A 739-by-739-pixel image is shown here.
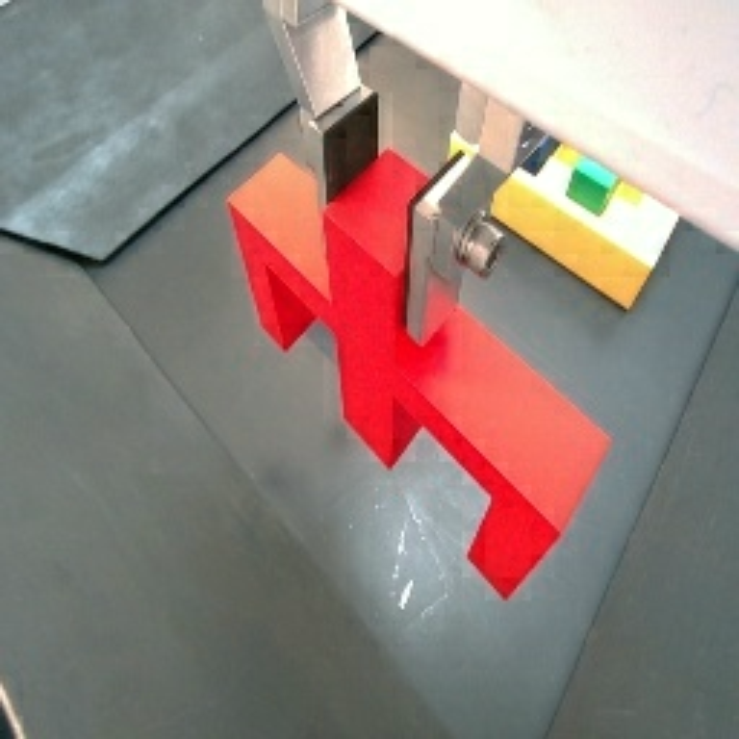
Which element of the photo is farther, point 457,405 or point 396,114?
point 396,114

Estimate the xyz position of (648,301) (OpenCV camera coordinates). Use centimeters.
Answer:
(30.3, -5.3, 47.1)

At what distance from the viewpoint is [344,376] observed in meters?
0.19

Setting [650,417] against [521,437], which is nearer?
[521,437]

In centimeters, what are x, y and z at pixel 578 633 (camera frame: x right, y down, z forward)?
(16.9, 15.4, 34.7)

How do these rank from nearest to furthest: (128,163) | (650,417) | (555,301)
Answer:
1. (650,417)
2. (555,301)
3. (128,163)

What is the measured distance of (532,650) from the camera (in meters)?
0.34

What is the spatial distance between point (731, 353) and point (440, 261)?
449mm

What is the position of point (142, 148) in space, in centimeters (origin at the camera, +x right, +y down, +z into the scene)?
(-25.8, -19.6, 52.8)

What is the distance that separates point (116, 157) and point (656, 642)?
2.045 ft

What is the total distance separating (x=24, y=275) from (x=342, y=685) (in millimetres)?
413

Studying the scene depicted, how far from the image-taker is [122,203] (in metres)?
0.52

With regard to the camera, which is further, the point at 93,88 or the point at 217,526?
the point at 93,88

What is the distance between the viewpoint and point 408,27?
0.08m

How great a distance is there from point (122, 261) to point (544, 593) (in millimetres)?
506

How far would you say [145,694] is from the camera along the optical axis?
22.0 cm

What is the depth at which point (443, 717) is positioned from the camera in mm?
327

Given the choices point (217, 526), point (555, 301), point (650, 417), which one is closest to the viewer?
point (217, 526)

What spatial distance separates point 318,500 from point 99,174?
1.243 ft

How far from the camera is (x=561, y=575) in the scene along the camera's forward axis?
36.4 centimetres

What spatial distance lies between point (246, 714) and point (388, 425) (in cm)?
16.1

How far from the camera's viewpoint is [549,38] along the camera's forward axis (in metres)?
0.06

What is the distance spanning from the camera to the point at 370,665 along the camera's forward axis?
33.1cm
